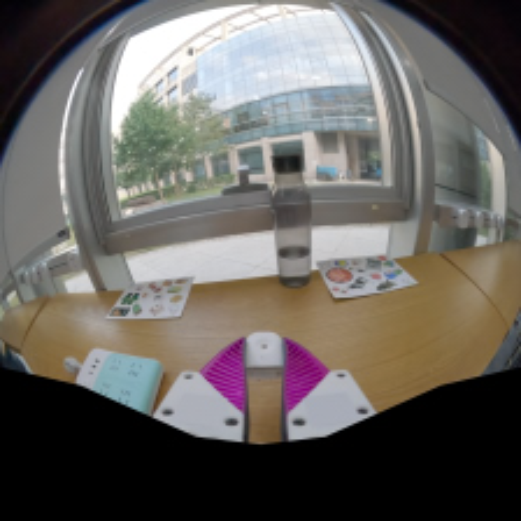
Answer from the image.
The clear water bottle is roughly 6 cm across.
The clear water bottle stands 24 cm high.
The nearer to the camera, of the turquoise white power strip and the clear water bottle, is the turquoise white power strip.
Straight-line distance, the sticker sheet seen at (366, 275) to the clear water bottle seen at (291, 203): 23 cm.
